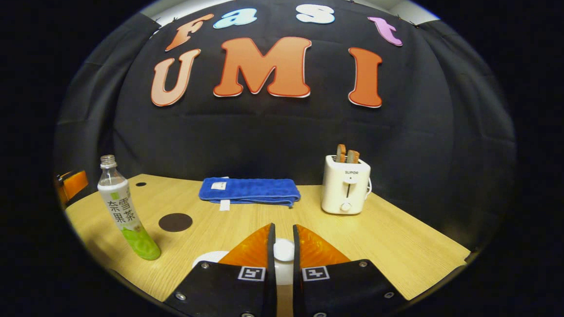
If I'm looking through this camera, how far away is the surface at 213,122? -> about 59.3 centimeters
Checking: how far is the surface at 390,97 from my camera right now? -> about 53.8 centimeters
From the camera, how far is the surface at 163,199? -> about 42.4 centimeters
